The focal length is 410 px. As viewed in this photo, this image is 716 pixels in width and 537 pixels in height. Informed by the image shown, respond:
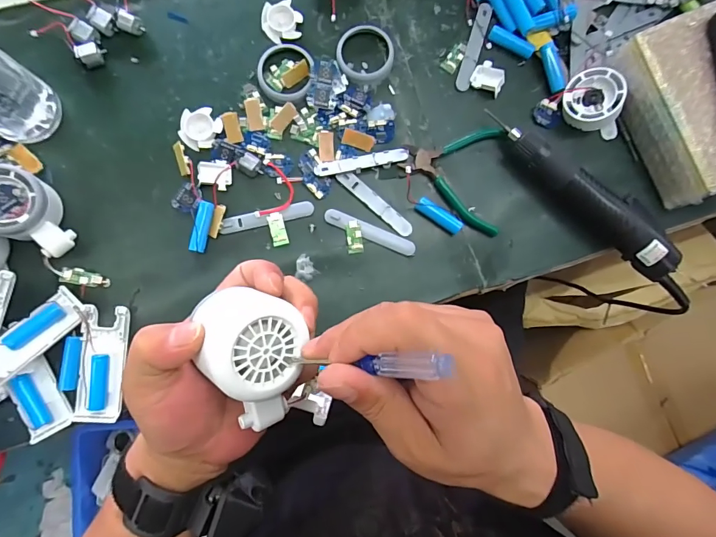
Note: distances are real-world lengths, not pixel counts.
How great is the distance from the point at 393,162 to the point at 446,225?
0.274ft

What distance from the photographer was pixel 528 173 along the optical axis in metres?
0.408

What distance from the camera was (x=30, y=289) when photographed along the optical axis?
14.79 inches

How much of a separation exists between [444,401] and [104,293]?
35.4 cm

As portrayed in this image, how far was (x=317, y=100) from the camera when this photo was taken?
408 millimetres

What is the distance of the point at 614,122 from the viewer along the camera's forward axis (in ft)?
1.379

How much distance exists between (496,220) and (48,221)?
430 millimetres

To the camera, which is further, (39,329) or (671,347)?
(671,347)

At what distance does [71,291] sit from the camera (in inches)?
14.89

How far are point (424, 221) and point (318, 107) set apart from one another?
0.157 metres

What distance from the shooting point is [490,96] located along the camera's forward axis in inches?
16.88

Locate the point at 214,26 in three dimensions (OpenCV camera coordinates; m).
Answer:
(-0.146, -0.245, 0.416)

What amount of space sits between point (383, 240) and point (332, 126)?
4.98 inches

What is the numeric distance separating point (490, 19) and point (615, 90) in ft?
0.477

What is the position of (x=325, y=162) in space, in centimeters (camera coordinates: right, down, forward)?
(-3.2, -10.5, 40.6)

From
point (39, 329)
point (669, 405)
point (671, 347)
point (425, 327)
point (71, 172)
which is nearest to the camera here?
point (425, 327)

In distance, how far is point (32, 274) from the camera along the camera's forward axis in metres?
0.377

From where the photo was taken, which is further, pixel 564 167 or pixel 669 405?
pixel 669 405

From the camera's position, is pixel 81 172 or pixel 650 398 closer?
pixel 81 172

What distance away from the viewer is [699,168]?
1.263ft

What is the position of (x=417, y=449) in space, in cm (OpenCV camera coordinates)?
(2.8, 8.3, 18.8)

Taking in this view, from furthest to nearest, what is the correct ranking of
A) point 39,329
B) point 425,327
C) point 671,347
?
point 671,347 → point 39,329 → point 425,327

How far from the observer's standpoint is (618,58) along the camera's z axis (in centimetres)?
40.4
